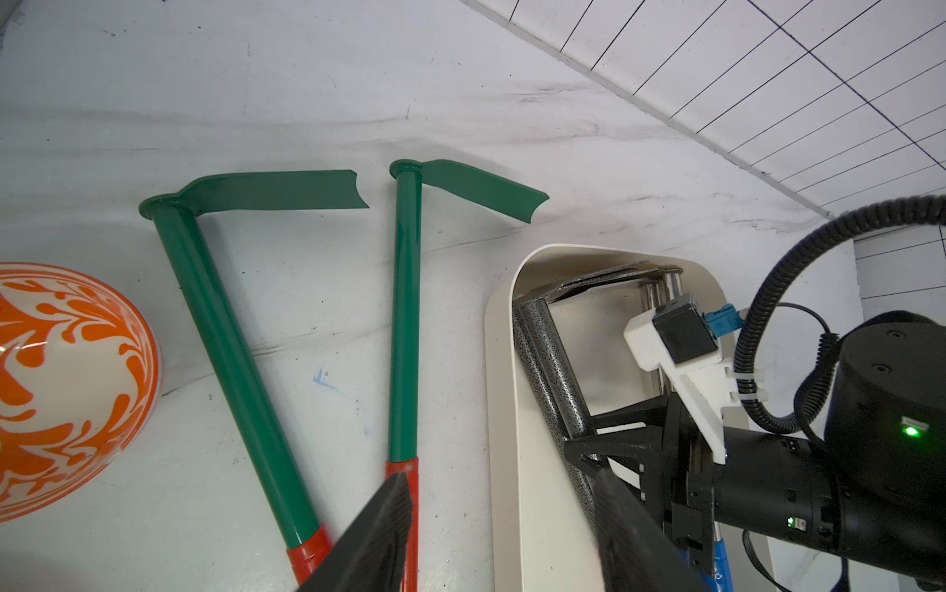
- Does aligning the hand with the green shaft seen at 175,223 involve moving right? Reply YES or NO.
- NO
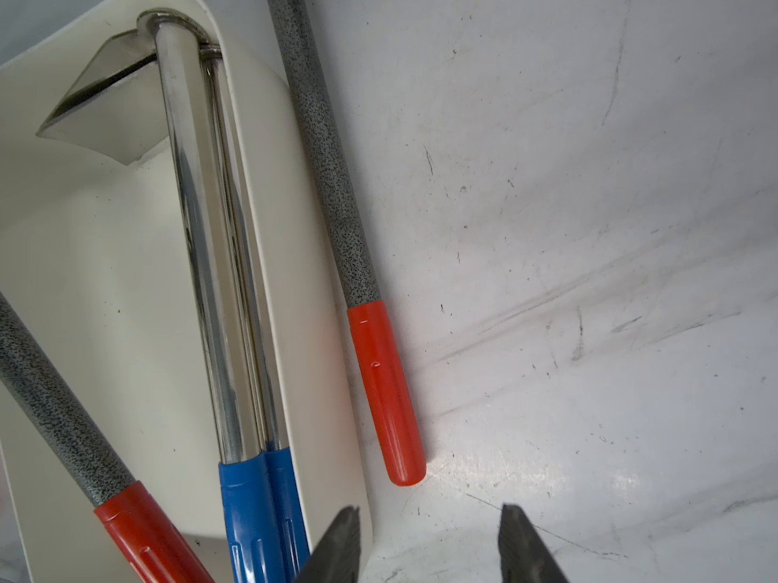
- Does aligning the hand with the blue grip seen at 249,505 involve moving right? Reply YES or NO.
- NO
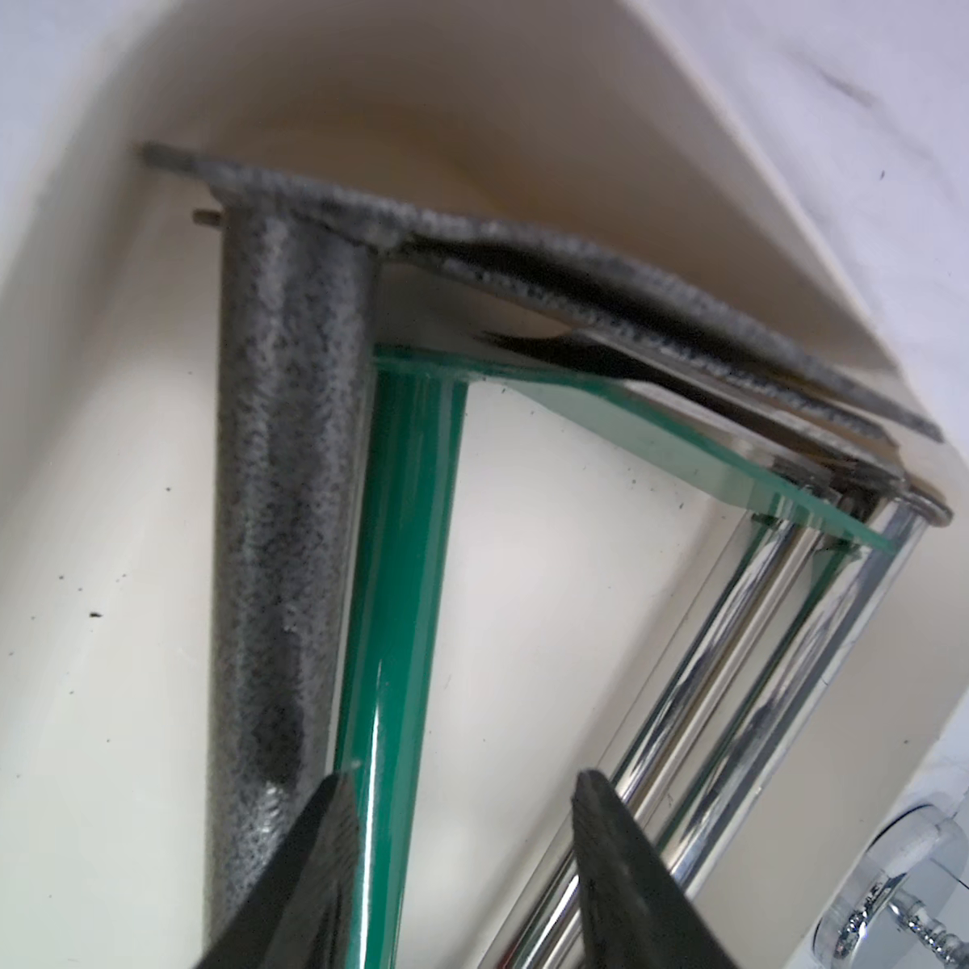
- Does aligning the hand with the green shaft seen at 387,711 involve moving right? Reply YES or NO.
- NO
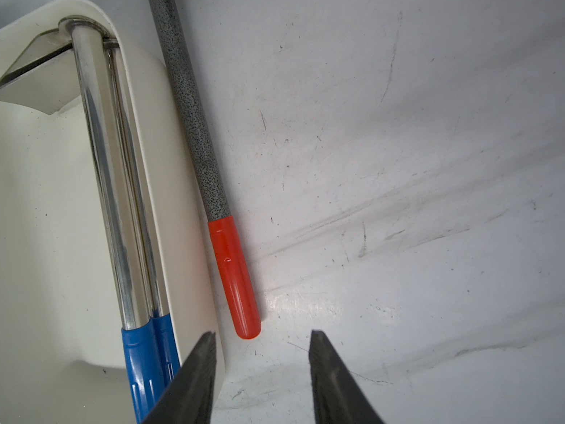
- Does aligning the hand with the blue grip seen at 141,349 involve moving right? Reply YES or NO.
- NO
